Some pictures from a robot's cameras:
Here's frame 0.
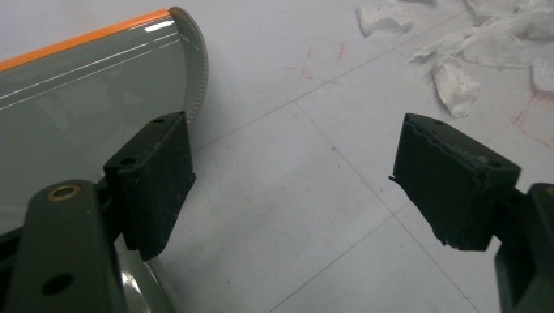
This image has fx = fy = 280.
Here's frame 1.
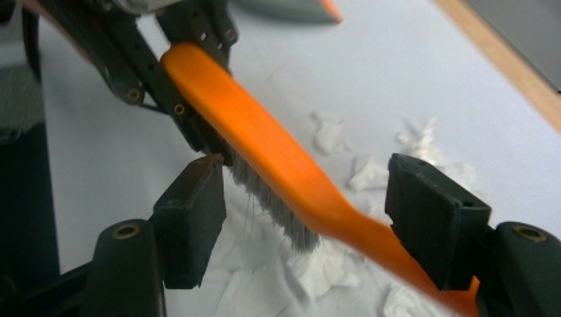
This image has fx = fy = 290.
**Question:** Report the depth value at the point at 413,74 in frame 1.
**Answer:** It's 336 mm away.

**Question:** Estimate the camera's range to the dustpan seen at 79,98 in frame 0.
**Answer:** I'd say 180 mm.

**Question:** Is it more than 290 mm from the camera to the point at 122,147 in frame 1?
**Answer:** Nope.

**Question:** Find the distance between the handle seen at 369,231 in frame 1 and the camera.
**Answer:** Around 97 mm.

